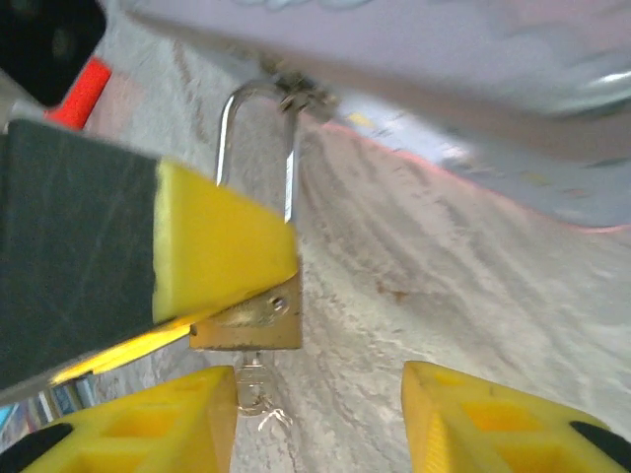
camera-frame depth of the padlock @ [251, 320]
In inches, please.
3.9 inches

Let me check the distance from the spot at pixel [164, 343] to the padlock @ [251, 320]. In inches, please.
1.4 inches

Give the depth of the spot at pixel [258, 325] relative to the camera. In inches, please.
4.0 inches

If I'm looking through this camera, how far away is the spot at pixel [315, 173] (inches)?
6.5 inches

